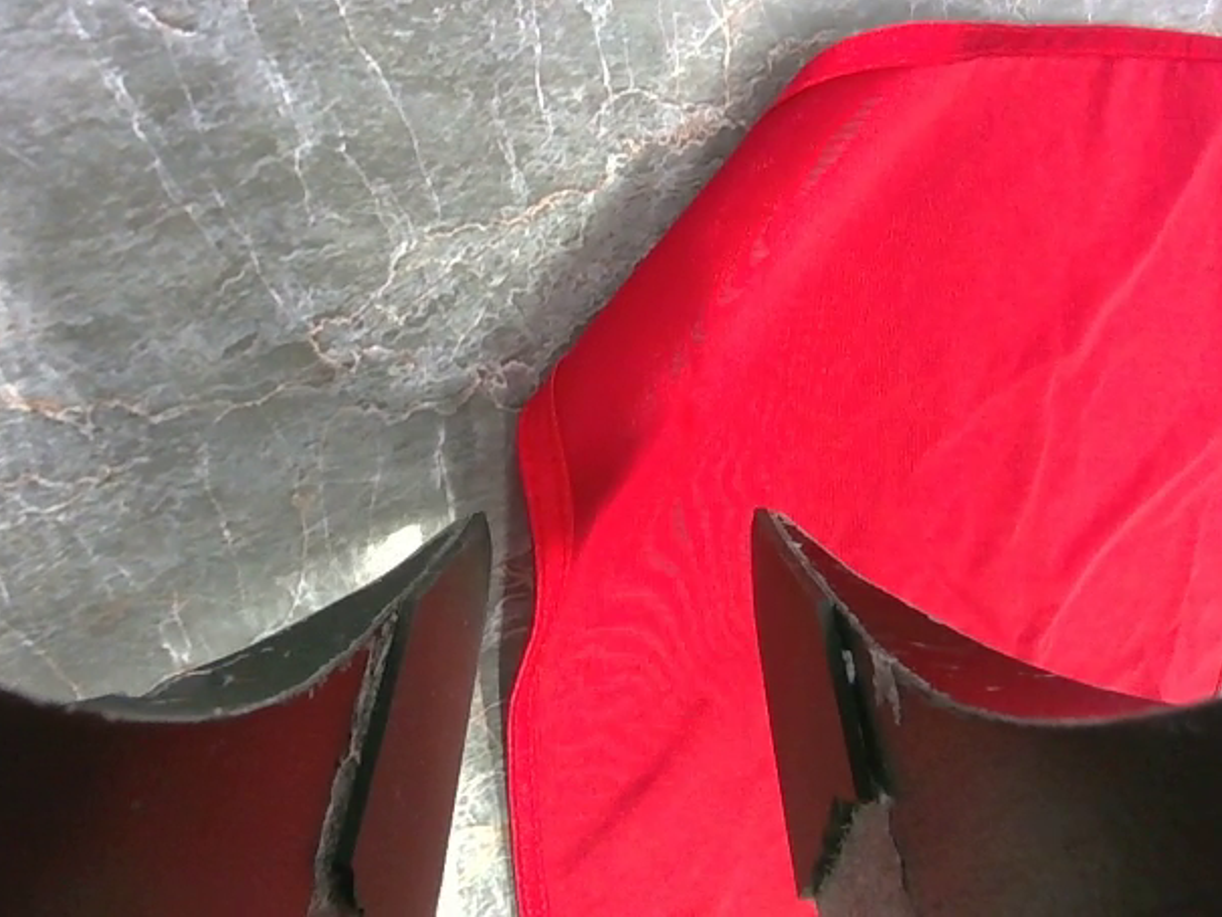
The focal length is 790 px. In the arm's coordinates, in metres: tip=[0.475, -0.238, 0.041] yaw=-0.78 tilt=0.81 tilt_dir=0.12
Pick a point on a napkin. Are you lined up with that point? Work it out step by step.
Napkin: pixel (940, 352)
Going straight down, the gripper lands at: (552, 493)
Offset right in the image ≈ 0.129 m
Offset up in the image ≈ 0.018 m
Image right, in the arm's axes = (cos(yaw), sin(yaw)) = (cos(-0.78), sin(-0.78)) = (0.711, -0.703)
Image up, in the arm's axes = (-sin(yaw), cos(yaw)) = (0.703, 0.711)
Move = offset right × image right + offset up × image up = 0.129 × (0.711, -0.703) + 0.018 × (0.703, 0.711) = (0.104, -0.078) m
Goal = tip + move = (0.475, -0.238) + (0.104, -0.078) = (0.579, -0.316) m
Distance to move = √(0.104² + (-0.078)²) = 0.130 m
Lined up (within 0.02 m)? 0.130 ≥ 0.02, so no
